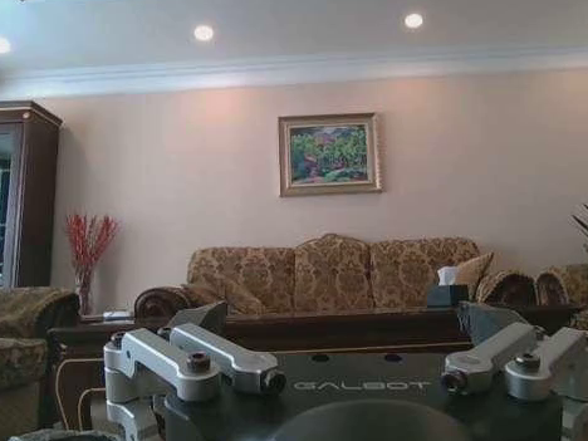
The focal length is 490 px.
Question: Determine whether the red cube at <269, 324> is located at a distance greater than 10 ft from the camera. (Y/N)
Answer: Not in this picture.

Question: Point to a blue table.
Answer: No blue table in view.

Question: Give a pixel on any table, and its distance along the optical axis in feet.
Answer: <302, 329>, 5.0 ft

